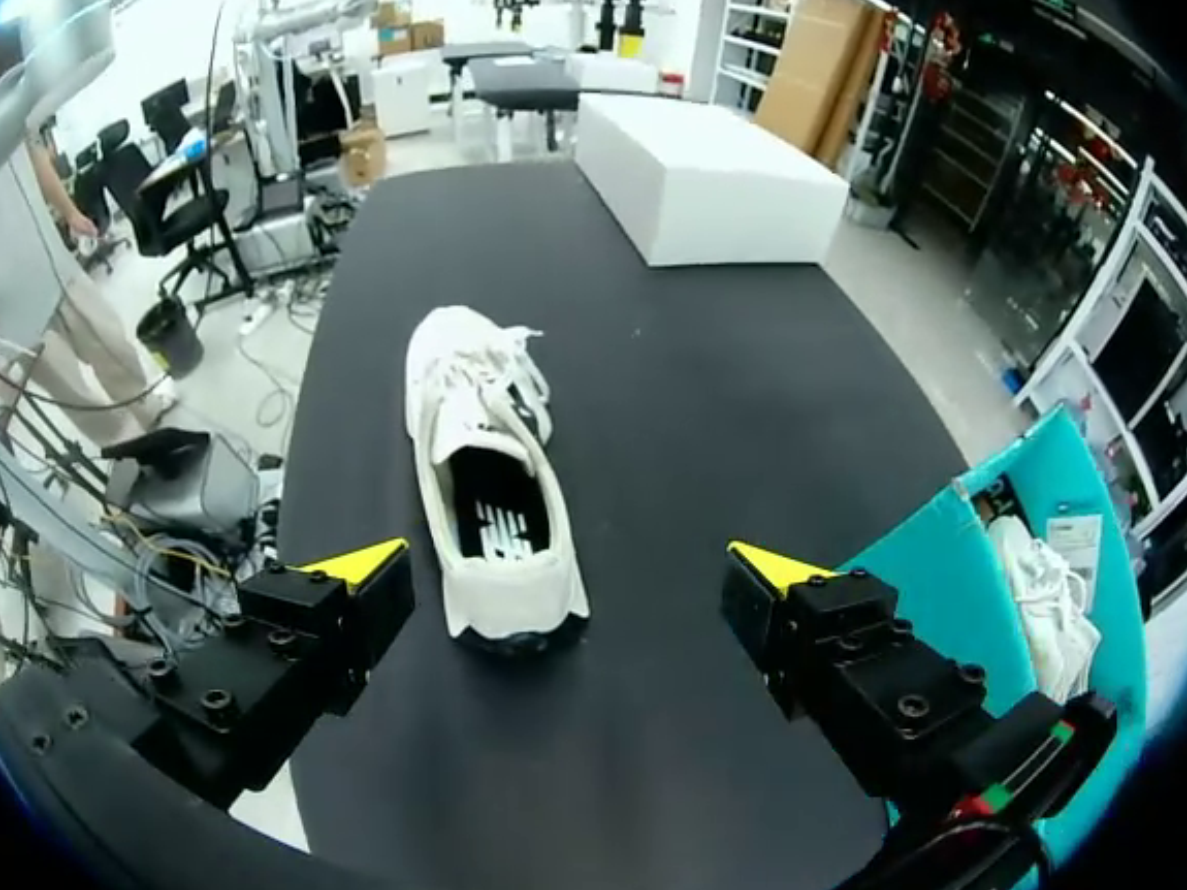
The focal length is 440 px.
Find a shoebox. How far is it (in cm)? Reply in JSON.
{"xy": [698, 186], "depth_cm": 44.3}
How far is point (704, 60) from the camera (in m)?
3.732
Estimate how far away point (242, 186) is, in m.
1.704
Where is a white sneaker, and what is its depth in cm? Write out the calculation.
Pixel: (477, 416)
Edge pixels: (420, 484), (548, 461)
Size in the image = √((548 - 420)² + (484 - 461)²) = 130 px
Actual size ≈ 7.4 cm
Distance = focal length × actual size / size in the image = 440 × 7.4 / 130 = 25.0 cm
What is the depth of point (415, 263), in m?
0.510
